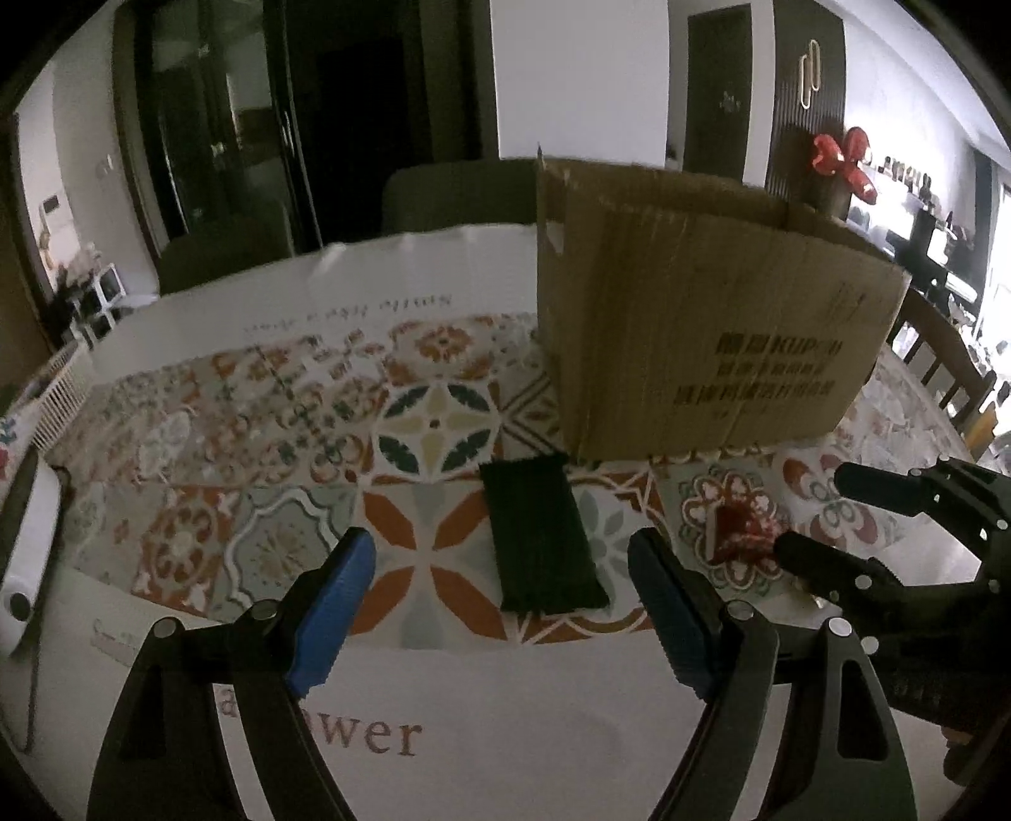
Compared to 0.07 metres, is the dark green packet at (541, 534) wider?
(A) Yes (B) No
(B)
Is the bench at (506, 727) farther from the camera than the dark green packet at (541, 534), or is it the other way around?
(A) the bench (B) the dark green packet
(B)
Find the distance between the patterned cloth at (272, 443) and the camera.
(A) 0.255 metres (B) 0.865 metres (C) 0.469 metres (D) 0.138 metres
(A)
